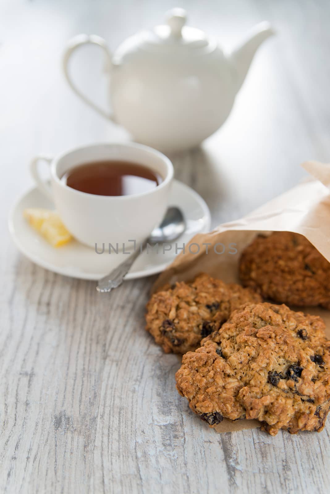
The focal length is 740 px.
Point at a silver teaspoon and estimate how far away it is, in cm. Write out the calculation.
Pixel: (155, 236)
Edge pixels: (98, 291), (182, 215)
Apparent size = √((182 − 98)² + (291 − 215)²) = 113 px
Real size ≈ 9.2 cm
Depth = focal length × real size ÷ apparent size = 740 × 9.2 ÷ 113 = 60.2 cm
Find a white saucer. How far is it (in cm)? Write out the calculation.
Pixel: (104, 261)
Edge pixels: (19, 247), (208, 229)
Apparent size = √((208 − 19)² + (247 − 229)²) = 190 px
Real size ≈ 15.0 cm
Depth = focal length × real size ÷ apparent size = 740 × 15.0 ÷ 190 = 58.4 cm
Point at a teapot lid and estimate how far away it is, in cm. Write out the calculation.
Pixel: (175, 36)
Edge pixels: (140, 33), (215, 41)
Apparent size = √((215 − 140)² + (41 − 33)²) = 75 px
Real size ≈ 6.9 cm
Depth = focal length × real size ÷ apparent size = 740 × 6.9 ÷ 75 = 68.1 cm
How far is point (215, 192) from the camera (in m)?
0.698
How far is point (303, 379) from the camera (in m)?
0.466
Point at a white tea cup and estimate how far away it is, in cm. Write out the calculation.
Pixel: (107, 208)
Edge pixels: (38, 187), (167, 201)
Apparent size = √((167 − 38)² + (201 − 187)²) = 130 px
Real size ≈ 10.0 cm
Depth = focal length × real size ÷ apparent size = 740 × 10.0 ÷ 130 = 56.9 cm
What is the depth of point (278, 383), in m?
0.465
